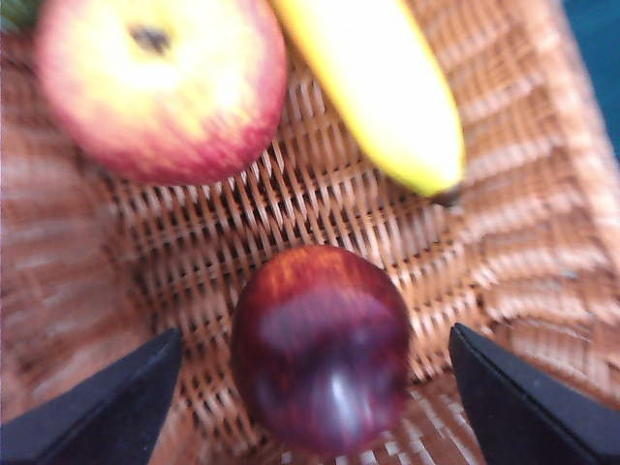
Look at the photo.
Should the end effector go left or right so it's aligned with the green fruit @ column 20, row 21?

Left, no doubt.

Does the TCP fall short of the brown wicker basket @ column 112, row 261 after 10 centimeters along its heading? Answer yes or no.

no

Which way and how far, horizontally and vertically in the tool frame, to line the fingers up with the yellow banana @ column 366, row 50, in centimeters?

Go 1.5 centimeters to the right and 7.6 centimeters up.

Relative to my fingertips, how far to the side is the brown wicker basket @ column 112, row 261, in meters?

Approximately 0.078 meters to the left.

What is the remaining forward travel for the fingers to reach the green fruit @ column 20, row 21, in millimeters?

Something like 55 millimeters.

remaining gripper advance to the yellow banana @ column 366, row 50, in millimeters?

Around 50 millimeters to go.

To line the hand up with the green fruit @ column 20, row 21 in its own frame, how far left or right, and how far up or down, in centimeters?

The in-plane displacement from the gripper axis to the green fruit @ column 20, row 21 amounts to 9.9 centimeters to the left and 8.6 centimeters up.

